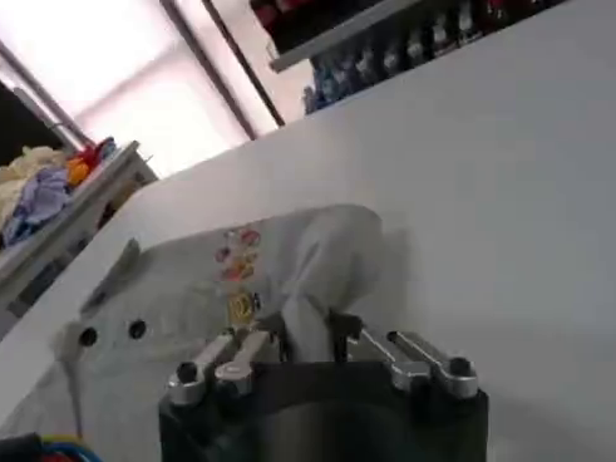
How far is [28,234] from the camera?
0.966 meters

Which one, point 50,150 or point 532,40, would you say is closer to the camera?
point 532,40

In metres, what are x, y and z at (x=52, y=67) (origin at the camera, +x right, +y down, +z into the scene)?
(-1.506, -0.961, 2.409)

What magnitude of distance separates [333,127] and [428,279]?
0.873 feet

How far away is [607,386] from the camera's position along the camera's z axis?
0.453 ft

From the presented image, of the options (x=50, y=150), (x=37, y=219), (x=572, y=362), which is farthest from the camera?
(x=50, y=150)

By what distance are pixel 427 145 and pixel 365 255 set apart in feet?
0.388

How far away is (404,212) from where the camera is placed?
0.875 feet

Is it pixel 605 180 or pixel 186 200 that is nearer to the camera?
pixel 605 180

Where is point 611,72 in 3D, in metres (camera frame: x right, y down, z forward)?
(0.189, -0.099, 0.262)

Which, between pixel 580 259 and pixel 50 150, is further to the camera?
pixel 50 150

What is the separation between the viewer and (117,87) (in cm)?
237.2

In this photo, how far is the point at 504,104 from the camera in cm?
29.8

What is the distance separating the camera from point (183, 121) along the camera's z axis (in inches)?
94.46

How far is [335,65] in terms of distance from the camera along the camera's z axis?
1.421m

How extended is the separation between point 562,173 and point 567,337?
0.101 meters

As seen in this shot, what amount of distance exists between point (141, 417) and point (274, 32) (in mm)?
1244

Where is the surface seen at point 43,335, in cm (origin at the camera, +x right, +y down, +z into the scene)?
(-29.0, 11.5, 44.3)

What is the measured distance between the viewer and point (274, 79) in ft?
6.693

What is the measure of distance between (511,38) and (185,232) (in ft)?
1.198

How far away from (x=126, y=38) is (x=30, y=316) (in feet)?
6.744

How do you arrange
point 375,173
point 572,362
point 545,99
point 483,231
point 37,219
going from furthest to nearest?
point 37,219, point 375,173, point 545,99, point 483,231, point 572,362

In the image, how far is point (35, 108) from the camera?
2606 mm
